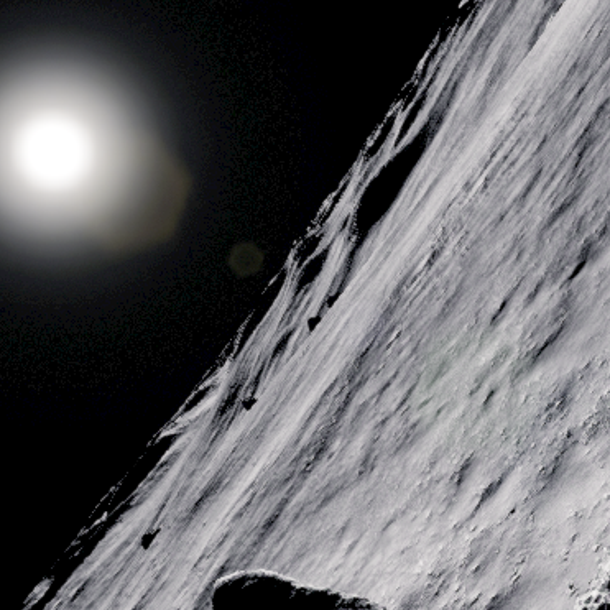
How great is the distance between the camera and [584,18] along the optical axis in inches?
734

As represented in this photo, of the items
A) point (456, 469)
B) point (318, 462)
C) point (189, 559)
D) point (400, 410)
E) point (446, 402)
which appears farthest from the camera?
point (189, 559)

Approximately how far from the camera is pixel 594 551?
4851mm

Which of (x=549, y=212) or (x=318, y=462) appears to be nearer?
(x=549, y=212)

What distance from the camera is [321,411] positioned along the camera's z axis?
21.5 meters

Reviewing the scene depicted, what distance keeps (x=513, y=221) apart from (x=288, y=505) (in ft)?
35.6

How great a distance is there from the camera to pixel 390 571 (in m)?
8.11

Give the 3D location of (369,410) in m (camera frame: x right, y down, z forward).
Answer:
(1.86, 3.00, 15.28)

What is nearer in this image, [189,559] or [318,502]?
[318,502]

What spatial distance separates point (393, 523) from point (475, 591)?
341 cm

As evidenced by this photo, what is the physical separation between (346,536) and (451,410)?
11.4 feet

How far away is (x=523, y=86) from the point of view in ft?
75.5

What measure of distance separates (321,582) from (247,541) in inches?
375

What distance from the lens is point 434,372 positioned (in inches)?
480

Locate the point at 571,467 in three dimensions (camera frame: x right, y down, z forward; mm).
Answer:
(2987, 1811, 6000)

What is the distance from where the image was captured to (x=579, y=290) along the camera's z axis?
327 inches

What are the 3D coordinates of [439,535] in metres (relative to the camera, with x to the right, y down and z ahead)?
(1.91, 3.23, 7.56)

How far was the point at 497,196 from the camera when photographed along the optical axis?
16.2 meters

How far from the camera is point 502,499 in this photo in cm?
680

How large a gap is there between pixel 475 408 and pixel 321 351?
23769mm

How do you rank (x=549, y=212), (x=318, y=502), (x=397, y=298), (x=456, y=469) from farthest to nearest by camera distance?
1. (x=397, y=298)
2. (x=318, y=502)
3. (x=549, y=212)
4. (x=456, y=469)

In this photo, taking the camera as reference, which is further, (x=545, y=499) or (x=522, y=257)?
(x=522, y=257)

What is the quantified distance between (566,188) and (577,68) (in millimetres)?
7147
